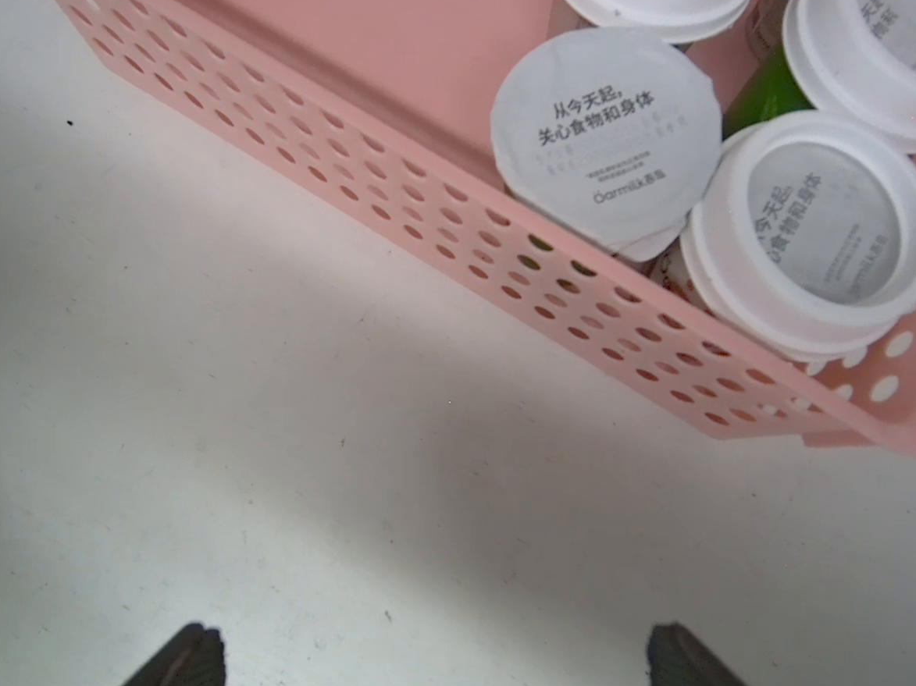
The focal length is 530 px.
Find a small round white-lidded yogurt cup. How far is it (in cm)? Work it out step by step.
Location: (604, 111)
Endpoints: (511, 71), (705, 186)
Apparent span = √((705 − 511)² + (186 − 71)²) = 226 px
Actual span ≈ 7.1 cm
Depth = focal length × actual span ÷ apparent span = 530 × 7.1 ÷ 226 = 16.7 cm
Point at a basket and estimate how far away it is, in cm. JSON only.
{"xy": [328, 20], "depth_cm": 25.1}
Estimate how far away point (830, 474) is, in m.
0.218
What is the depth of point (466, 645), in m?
0.195
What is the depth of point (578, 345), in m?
0.209
